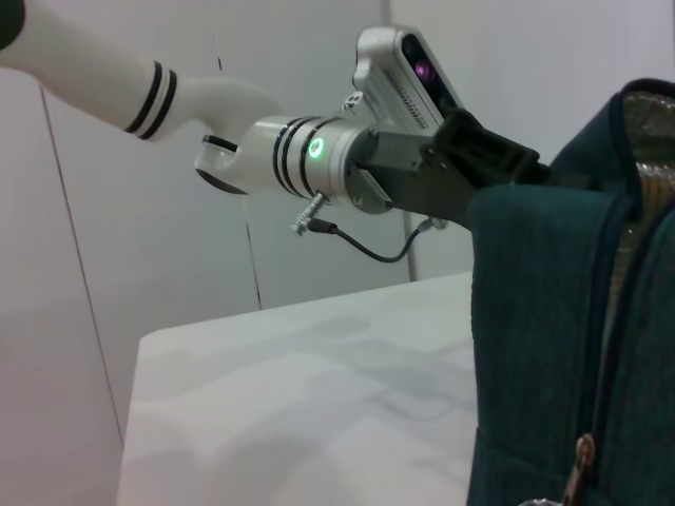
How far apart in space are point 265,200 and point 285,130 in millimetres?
1085

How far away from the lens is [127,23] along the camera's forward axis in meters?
1.35

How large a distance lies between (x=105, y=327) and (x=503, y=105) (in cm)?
101.6

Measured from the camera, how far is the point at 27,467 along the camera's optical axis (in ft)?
4.96

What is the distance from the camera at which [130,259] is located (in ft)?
4.75

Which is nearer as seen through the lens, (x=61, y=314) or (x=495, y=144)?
(x=495, y=144)

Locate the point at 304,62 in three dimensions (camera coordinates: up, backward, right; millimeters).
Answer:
(419, -1394, -88)

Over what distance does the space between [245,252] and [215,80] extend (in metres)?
1.06

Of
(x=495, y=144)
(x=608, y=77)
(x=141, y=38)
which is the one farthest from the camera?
(x=141, y=38)

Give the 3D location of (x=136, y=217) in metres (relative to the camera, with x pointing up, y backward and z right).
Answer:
(0.084, -1.432, -0.465)

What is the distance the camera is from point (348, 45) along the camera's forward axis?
1.39m

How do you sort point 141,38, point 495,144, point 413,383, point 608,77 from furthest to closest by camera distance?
1. point 141,38
2. point 608,77
3. point 413,383
4. point 495,144

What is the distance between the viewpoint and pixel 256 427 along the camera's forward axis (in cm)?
46.9

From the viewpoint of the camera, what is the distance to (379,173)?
0.33 meters

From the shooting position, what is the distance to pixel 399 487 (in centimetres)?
37.9

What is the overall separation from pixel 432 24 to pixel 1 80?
894 millimetres

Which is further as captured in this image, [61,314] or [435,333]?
[61,314]

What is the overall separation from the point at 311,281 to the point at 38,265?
23.80 inches

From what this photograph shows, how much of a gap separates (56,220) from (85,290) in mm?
167

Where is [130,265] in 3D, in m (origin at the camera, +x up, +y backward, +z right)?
(-0.023, -1.452, -0.485)

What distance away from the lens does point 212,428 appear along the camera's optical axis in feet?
1.55

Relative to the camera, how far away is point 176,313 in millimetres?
1494

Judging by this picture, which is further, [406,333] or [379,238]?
[379,238]
